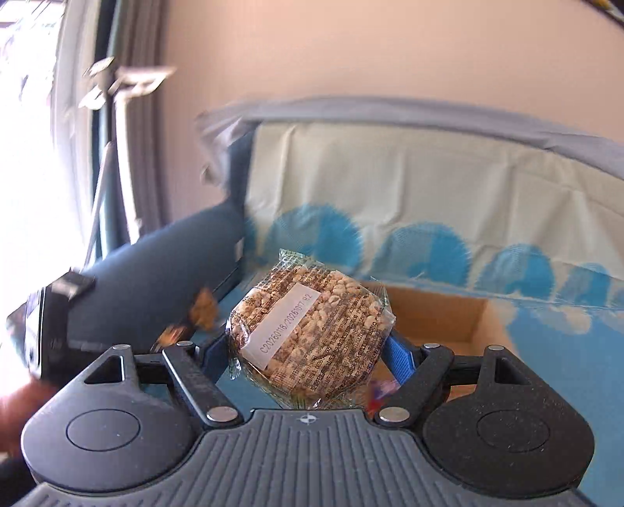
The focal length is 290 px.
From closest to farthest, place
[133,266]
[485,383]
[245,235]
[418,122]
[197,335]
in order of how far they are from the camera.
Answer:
[485,383]
[133,266]
[197,335]
[418,122]
[245,235]

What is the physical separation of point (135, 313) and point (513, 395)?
487 mm

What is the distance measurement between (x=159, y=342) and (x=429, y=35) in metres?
1.086

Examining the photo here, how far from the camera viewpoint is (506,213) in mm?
637

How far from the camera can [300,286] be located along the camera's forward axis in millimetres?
132

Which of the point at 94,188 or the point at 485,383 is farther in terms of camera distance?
the point at 94,188

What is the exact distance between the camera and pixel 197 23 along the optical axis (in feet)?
2.518

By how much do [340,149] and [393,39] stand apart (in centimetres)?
44.1

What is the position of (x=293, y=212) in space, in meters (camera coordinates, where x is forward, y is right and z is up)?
(0.762, -0.043, 0.131)

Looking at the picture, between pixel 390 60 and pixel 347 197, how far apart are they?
18.86 inches

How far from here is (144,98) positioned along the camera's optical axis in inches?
31.75

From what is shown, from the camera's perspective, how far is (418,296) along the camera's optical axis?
0.487 m

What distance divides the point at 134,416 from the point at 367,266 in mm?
729

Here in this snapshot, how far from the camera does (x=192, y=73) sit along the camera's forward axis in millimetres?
861

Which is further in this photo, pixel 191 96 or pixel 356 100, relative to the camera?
pixel 191 96

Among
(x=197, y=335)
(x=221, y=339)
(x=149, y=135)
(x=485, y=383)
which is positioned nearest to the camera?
(x=485, y=383)

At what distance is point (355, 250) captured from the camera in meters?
0.752

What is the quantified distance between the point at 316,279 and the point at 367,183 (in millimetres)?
634

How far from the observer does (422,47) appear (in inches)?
26.22

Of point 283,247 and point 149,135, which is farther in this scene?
point 149,135

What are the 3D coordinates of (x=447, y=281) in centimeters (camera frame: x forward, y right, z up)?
(71.9, 37.2, -5.3)

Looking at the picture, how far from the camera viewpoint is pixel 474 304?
460 mm

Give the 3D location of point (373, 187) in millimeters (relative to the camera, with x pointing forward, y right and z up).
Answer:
(714, 164, 192)
